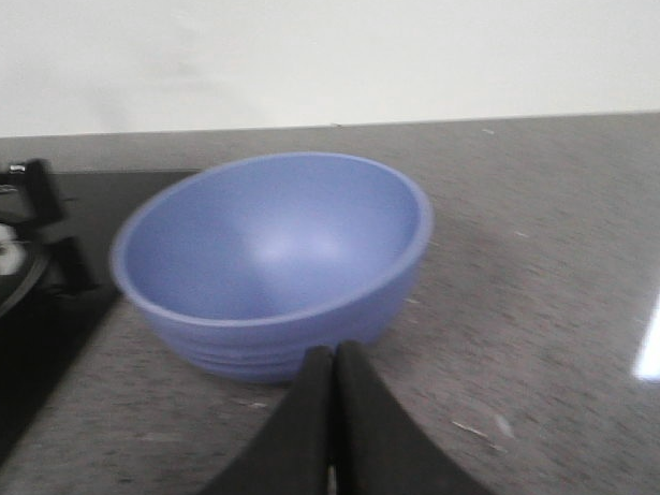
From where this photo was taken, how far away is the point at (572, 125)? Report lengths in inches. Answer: 18.6 inches
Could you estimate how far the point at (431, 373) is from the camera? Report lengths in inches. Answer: 10.3 inches
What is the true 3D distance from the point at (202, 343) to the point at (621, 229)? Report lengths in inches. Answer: 11.0 inches
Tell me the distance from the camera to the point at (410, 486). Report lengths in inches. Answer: 2.5 inches
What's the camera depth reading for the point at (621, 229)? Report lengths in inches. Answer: 13.4 inches
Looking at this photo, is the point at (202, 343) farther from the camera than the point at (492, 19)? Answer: no
